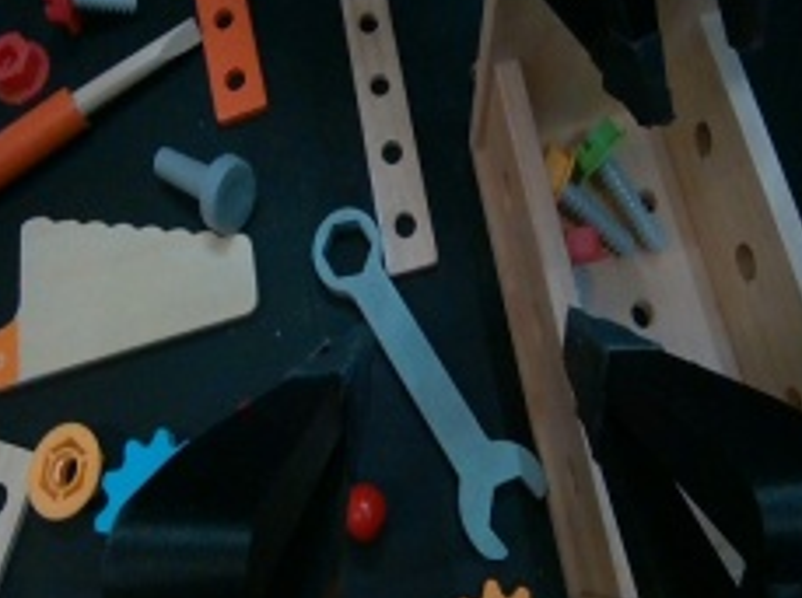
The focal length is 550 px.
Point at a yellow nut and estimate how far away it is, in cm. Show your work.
Location: (64, 466)
Opposite edges: (33, 472), (99, 472)
Span in pixels = 99 − 33 = 66 px
Real span ≈ 3.3 cm
Distance from the camera = focal length × real span / span in pixels = 550 × 3.3 / 66 = 27.5 cm
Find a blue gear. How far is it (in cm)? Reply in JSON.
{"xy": [138, 459], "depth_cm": 26.3}
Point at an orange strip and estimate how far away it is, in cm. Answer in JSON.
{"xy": [243, 82], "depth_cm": 33.3}
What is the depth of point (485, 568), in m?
0.258
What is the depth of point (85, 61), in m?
0.337
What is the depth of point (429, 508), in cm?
26.6
